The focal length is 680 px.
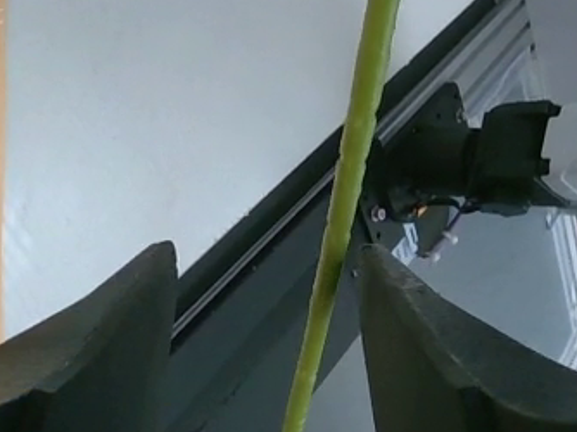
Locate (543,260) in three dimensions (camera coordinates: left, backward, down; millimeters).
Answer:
(-337, -909, 57)

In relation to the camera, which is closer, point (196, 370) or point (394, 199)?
point (196, 370)

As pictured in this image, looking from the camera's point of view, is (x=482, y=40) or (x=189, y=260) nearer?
(x=189, y=260)

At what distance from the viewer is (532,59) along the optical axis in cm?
83.9

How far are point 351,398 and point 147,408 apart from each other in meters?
0.503

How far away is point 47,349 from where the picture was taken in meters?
0.087

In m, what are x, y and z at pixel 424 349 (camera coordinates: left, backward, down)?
(-0.017, -0.088, 0.017)

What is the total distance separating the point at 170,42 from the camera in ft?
1.375

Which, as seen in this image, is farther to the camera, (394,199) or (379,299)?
(394,199)

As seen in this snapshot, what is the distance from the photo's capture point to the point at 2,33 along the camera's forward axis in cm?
33.7

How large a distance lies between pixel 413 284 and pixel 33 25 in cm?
30.3

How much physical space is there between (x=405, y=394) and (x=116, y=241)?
0.327 meters

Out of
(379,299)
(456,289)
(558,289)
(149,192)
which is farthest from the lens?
(558,289)

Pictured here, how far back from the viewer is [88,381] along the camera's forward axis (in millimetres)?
82

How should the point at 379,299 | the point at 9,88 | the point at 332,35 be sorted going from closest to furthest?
1. the point at 379,299
2. the point at 9,88
3. the point at 332,35

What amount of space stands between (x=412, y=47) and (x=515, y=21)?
0.234 meters

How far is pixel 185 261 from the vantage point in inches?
17.60

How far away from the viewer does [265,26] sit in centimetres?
48.1

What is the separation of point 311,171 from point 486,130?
0.499 feet

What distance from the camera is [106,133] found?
15.37 inches

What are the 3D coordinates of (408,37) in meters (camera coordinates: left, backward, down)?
(-0.111, -0.626, -0.167)

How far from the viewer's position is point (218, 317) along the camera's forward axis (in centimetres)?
47.1

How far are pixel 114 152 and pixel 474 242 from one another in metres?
0.474
